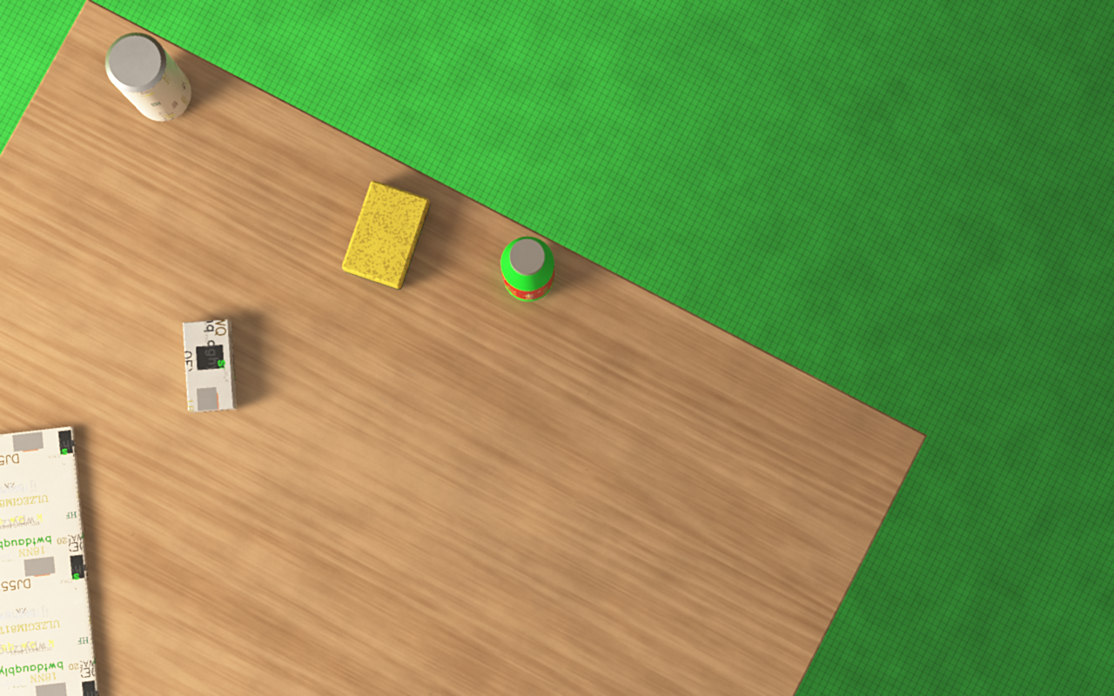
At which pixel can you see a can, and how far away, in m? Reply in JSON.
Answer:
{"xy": [148, 76], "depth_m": 1.809}

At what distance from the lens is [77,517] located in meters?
1.899

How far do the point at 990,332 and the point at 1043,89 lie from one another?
0.323 meters

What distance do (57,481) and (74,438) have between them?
4.3 centimetres

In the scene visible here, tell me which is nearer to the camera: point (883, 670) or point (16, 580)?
point (16, 580)

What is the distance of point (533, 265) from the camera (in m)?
1.791

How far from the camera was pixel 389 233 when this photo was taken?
6.256 feet

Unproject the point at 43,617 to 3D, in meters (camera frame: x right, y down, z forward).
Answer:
(-0.464, 0.243, 1.891)

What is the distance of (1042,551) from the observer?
2.640 meters

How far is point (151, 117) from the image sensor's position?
75.63 inches

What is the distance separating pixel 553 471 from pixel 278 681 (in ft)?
1.026

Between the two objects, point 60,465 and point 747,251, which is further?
point 747,251

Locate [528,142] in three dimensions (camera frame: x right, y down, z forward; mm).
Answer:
(-36, -264, 2686)

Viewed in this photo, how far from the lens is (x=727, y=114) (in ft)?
8.824

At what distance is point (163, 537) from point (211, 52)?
3.174ft

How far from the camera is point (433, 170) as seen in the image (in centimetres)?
268.2

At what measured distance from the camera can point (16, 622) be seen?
1890 millimetres

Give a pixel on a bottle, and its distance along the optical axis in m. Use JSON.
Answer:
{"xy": [527, 268], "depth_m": 1.790}
